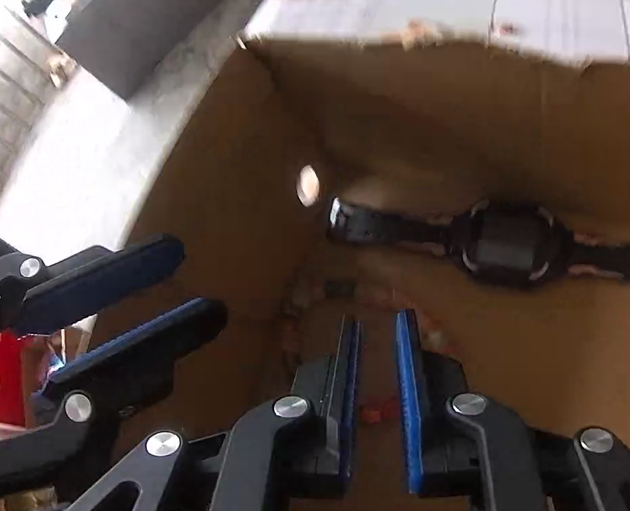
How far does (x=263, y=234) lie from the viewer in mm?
209

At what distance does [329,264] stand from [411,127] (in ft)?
0.301

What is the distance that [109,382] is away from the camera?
0.317ft

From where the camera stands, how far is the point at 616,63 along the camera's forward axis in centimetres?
9.1

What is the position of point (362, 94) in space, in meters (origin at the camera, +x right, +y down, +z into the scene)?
(0.019, -0.068, 0.165)

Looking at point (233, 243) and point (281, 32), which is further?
point (281, 32)

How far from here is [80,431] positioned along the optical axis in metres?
0.081

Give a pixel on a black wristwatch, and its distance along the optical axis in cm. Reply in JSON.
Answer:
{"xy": [508, 249], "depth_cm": 17.9}

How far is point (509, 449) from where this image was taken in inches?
2.46

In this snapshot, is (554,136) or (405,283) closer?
(554,136)

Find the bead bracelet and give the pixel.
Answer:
(338, 288)

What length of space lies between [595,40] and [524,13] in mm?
58

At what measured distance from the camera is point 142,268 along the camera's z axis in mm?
126

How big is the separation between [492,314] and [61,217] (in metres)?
1.588

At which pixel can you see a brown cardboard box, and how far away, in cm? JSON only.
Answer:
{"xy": [614, 104], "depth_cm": 10.6}

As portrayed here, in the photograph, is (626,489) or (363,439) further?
(363,439)

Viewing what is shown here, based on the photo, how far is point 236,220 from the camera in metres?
0.190

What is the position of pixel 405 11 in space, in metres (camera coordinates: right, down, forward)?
(0.066, -0.193, 0.283)

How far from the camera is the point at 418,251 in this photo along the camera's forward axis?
21.2 cm

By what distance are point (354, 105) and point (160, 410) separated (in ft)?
0.536
